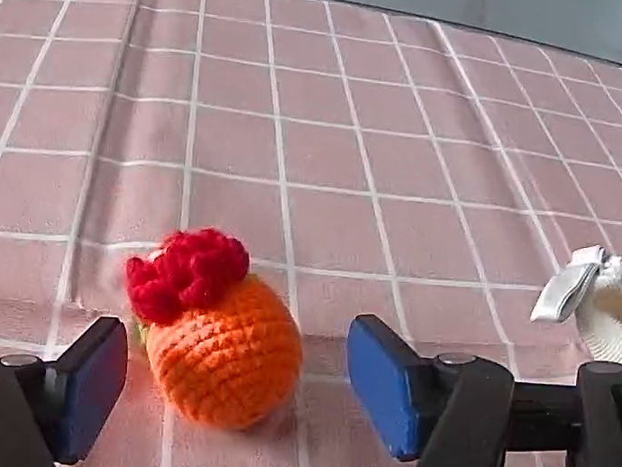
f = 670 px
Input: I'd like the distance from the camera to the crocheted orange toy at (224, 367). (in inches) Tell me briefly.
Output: Along the camera's viewing axis, the crocheted orange toy at (224, 367) is 6.4 inches out.
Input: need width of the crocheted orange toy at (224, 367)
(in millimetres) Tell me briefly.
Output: The breadth of the crocheted orange toy at (224, 367) is about 39 millimetres.
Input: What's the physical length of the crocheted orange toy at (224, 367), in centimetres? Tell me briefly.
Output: The maximum extent of the crocheted orange toy at (224, 367) is roughly 5.8 centimetres.
